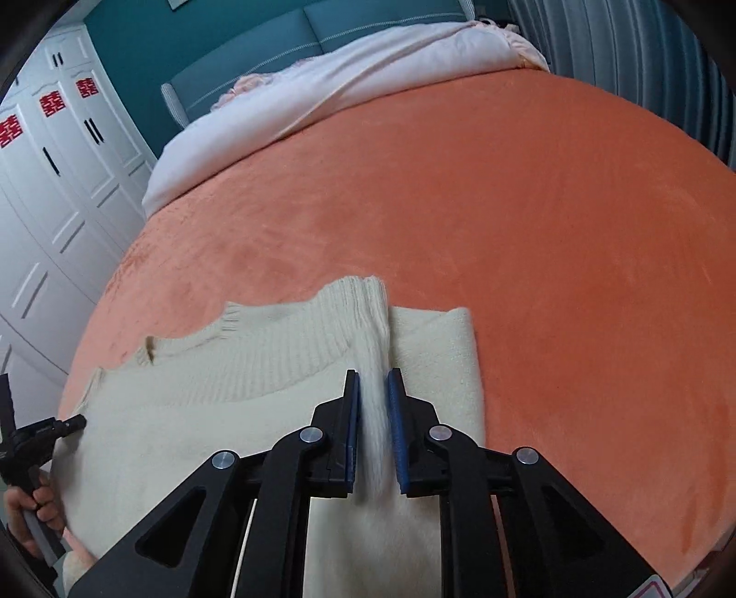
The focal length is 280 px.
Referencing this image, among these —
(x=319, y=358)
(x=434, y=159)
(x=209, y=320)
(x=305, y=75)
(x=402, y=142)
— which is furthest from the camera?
(x=305, y=75)

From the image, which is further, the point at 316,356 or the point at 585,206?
the point at 585,206

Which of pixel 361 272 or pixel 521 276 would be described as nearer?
pixel 521 276

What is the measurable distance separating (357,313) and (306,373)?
0.050m

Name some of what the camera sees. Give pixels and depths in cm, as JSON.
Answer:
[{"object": "orange bedspread", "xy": [505, 207], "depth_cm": 23.9}, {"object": "pale pink duvet", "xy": [345, 78], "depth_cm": 63.5}, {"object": "sweater", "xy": [207, 395], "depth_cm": 18.9}]

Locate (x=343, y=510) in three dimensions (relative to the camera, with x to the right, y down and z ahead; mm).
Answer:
(-12, 92, 109)

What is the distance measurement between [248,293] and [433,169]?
26.1 cm

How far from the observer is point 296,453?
0.070 m

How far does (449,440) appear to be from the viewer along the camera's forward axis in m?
0.076

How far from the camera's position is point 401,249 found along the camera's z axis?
244 mm

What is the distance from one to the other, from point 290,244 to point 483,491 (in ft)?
0.985

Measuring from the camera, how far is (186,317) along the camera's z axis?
0.968 ft

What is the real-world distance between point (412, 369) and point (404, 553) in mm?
97

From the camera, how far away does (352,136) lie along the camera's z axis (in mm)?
489

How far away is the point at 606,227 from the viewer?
0.186 meters

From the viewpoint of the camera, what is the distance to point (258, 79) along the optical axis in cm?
96.4

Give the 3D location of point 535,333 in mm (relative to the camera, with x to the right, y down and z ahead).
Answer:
(105, 14, 159)

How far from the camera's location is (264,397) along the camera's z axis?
0.172 metres
